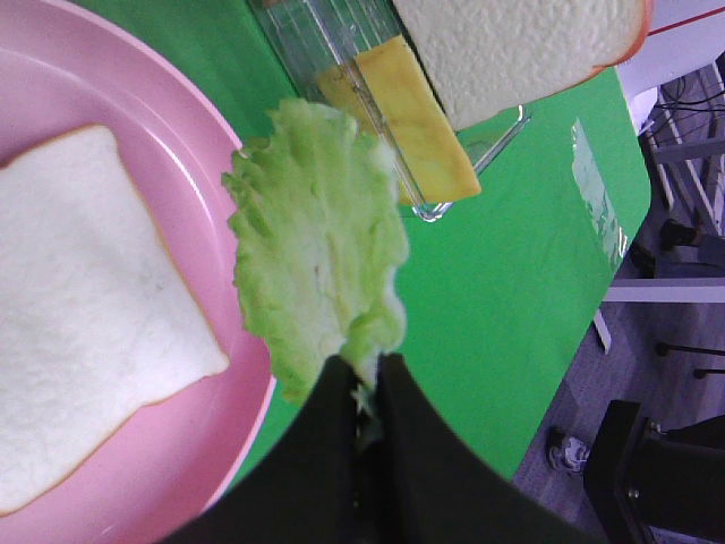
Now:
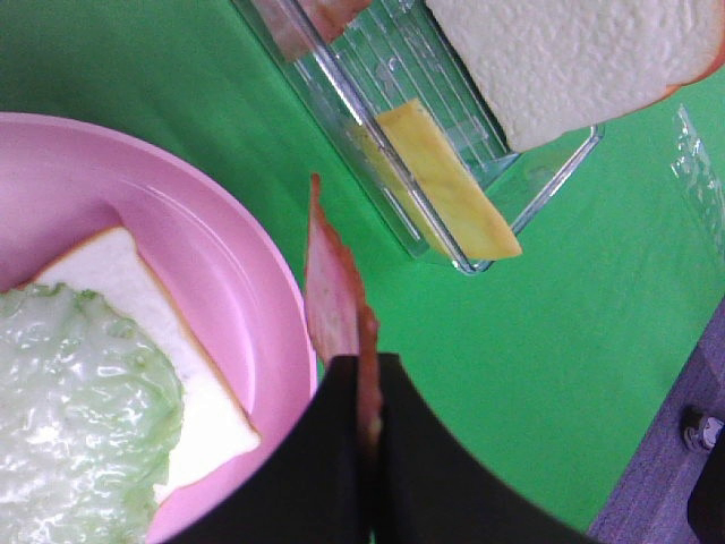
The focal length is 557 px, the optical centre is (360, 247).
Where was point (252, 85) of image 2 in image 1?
[226, 21]
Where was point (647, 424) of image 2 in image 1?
[551, 396]
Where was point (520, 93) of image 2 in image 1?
[464, 72]
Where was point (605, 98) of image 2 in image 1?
[539, 77]
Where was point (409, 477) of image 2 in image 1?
on the gripper
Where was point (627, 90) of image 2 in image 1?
[559, 70]
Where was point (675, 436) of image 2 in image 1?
[542, 455]
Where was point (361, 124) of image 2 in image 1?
[340, 63]
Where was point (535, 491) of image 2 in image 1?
hidden
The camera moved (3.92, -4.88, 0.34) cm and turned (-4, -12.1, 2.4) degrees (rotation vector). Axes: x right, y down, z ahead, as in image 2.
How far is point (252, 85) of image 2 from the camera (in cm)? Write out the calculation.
Match in image 1: (226, 21)
Lens distortion: small
Corrected for the turn = (226, 21) rotated by (4, 12.1, -2.4) degrees = (334, -15)
Parallax in y = -15 - 85 = -100 px
Pixels from centre = -15 - 247 = -262 px
Depth = (focal length * move down - pixels from centre * move ahead) / parallax = (557 * (-4.88) - (-262) * 0.34) / (-100) = (-2718.16 - (-89.08)) / (-100) = -2629.08 / (-100) = 26.3 cm
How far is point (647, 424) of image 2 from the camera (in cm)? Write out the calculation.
Match in image 1: (551, 396)
Lens distortion: small
Corrected for the turn = (551, 396) rotated by (4, 12.1, -2.4) degrees = (696, 357)
Parallax in y = 357 - 424 = -67 px
Pixels from centre = 357 - 247 = 110 px
Depth = (focal length * move down - pixels from centre * move ahead) / parallax = (557 * (-4.88) - 110 * 0.34) / (-67) = (-2718.16 - 37.4) / (-67) = -2755.56 / (-67) = 41.1 cm
